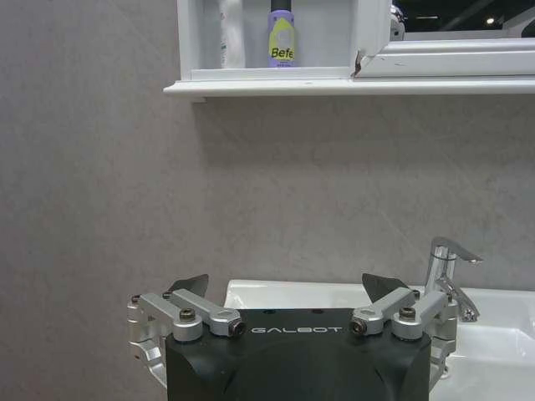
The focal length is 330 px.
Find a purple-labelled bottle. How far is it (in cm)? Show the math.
Position in the image: (282, 35)
Opposite edges: (268, 33), (295, 34)
Size in pixels = √((295 - 268)² + (34 - 33)²) = 27 px
Real size ≈ 4.4 cm
Depth = focal length · real size / size in pixels = 330 · 4.4 / 27 = 53.8 cm
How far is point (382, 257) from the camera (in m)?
0.661
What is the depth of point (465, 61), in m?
0.469
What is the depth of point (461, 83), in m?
0.471
